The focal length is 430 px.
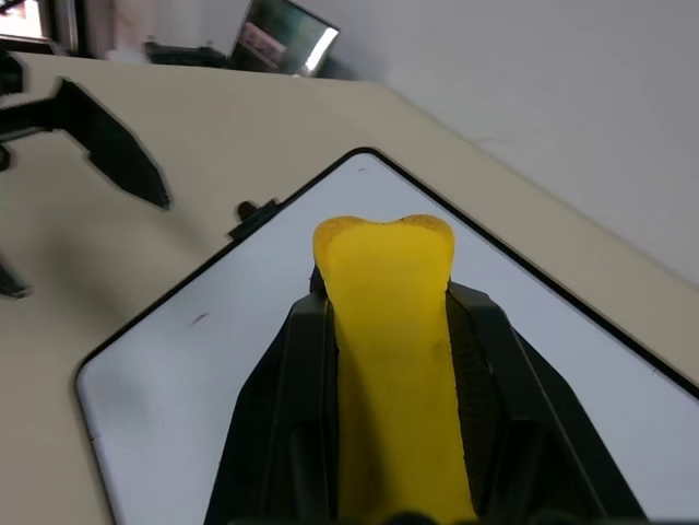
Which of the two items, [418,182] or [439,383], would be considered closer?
[439,383]

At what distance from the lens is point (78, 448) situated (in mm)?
200

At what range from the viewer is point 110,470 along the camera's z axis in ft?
0.619

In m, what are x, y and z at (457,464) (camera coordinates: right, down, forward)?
(0.021, 0.037, 0.079)

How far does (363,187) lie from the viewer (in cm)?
23.2

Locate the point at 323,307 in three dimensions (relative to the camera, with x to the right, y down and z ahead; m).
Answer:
(-0.004, 0.009, 0.088)

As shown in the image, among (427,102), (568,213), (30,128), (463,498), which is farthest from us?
(427,102)

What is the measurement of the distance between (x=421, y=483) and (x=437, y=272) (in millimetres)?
41

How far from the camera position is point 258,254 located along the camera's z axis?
22.8cm

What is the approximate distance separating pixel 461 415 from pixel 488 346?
1.6 centimetres

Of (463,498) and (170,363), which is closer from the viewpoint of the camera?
(463,498)

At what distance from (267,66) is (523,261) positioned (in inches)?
37.94

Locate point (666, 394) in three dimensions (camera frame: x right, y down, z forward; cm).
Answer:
(11.1, 4.5, 14.6)

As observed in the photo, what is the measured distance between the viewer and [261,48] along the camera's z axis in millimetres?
996

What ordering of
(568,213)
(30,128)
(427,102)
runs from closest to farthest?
(30,128)
(568,213)
(427,102)

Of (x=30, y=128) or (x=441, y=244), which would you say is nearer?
(x=441, y=244)

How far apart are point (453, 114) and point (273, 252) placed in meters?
0.600

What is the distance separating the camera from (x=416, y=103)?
0.779 m

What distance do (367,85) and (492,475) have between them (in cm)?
81.0

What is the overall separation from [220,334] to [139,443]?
0.194 feet

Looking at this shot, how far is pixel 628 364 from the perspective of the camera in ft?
0.501

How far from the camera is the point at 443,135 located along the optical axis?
0.694 metres

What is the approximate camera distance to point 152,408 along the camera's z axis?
0.200m
